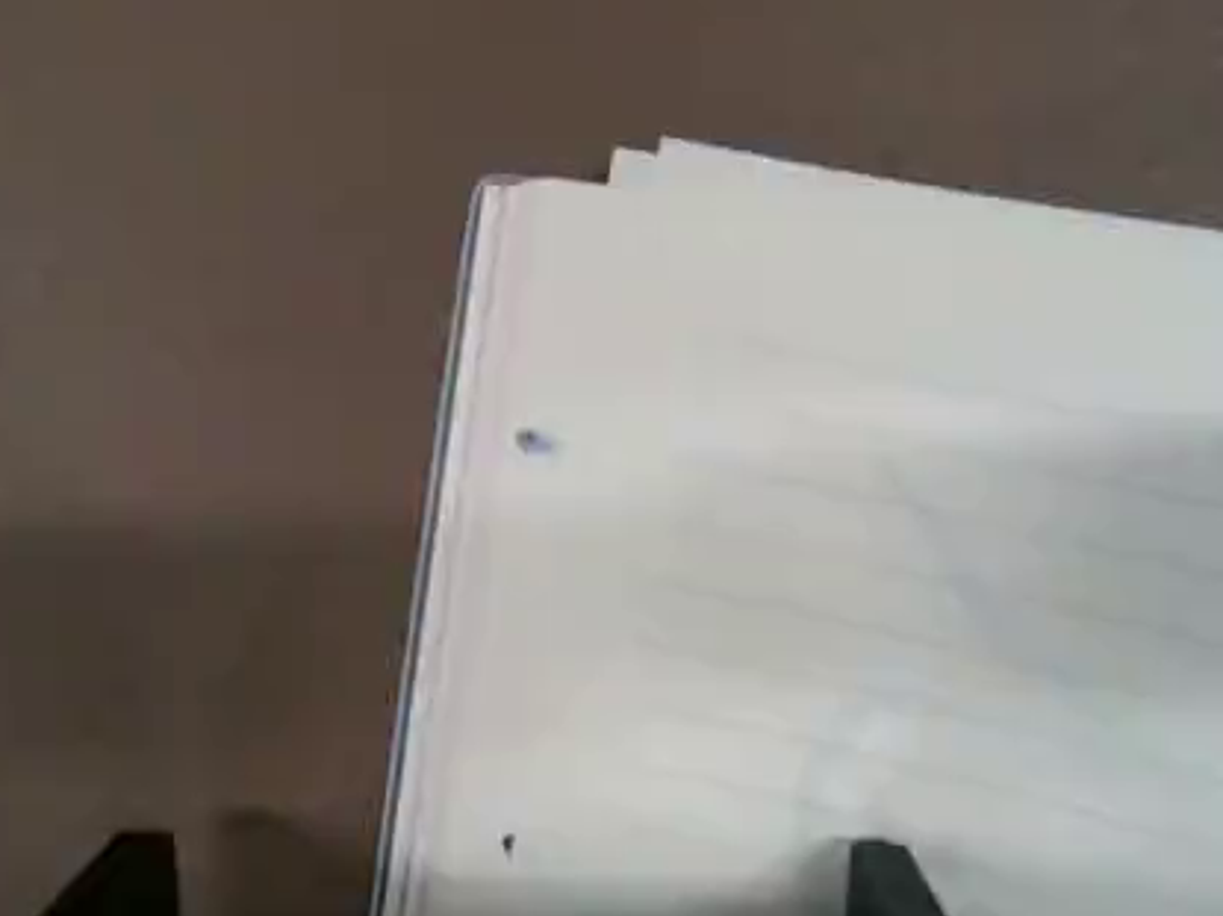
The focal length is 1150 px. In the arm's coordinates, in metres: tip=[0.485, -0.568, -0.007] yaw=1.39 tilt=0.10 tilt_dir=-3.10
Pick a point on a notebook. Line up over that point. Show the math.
Notebook: pixel (1056, 549)
Where the gripper would land: (519, 855)
Offset right in the image ≈ 0.068 m
Offset up in the image ≈ 0.043 m
Image right, in the arm's axes = (cos(yaw), sin(yaw)) = (cos(1.39), sin(1.39)) = (0.180, 0.984)
Image up, in the arm's axes = (-sin(yaw), cos(yaw)) = (-0.984, 0.180)
Move = offset right * image right + offset up * image up = 0.068 * (0.180, 0.984) + 0.043 * (-0.984, 0.180) = (-0.030, 0.075) m
Target = tip + move = (0.485, -0.568) + (-0.030, 0.075) = (0.455, -0.493) m
Distance to move = sqrt((-0.030)^2 + 0.075^2) = 0.081 m
Lined up before the move (within 0.02 m)? 0.081 >= 0.02, so no
